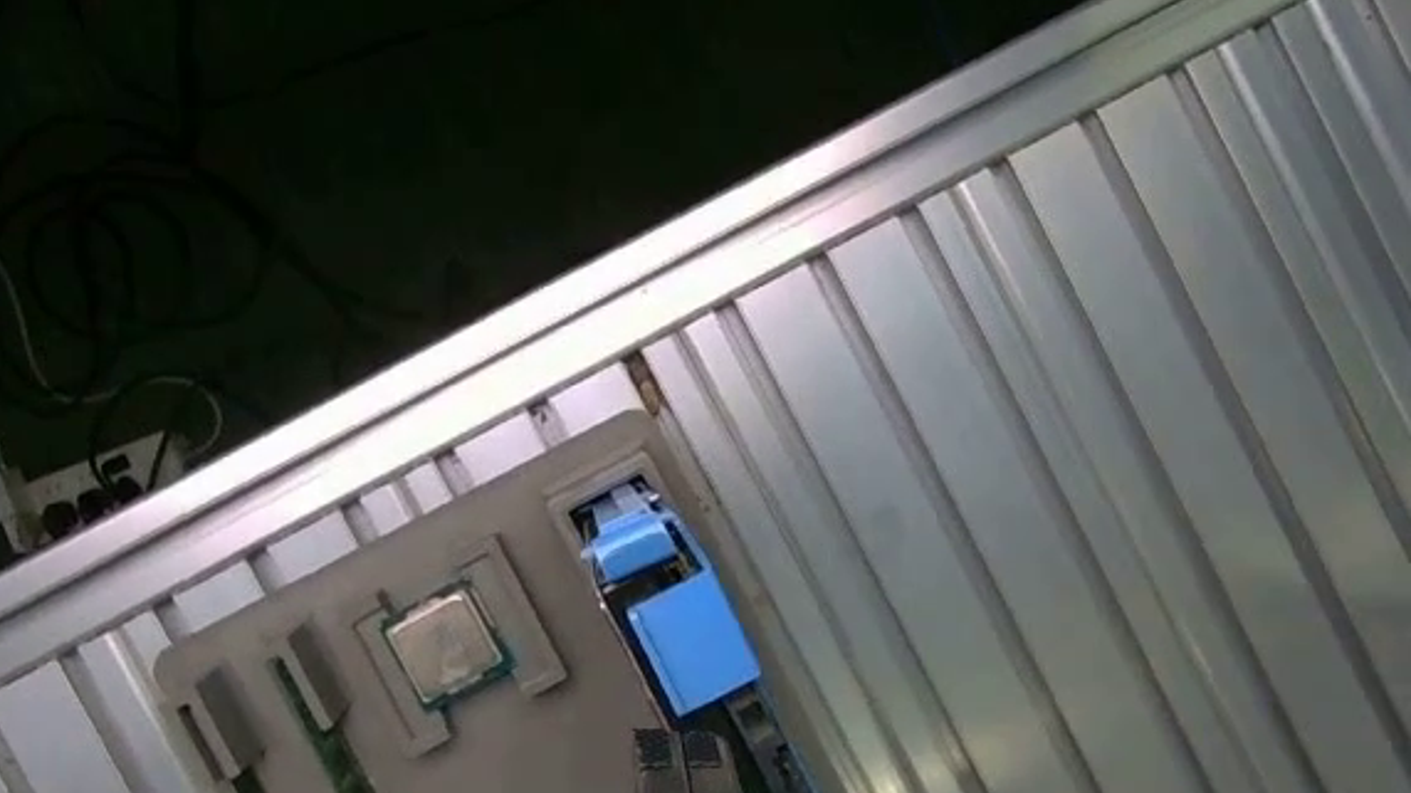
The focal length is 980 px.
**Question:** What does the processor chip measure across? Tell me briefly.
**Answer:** Close to 3.5 centimetres.

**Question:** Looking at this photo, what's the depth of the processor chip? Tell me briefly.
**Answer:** 34.7 centimetres or so.

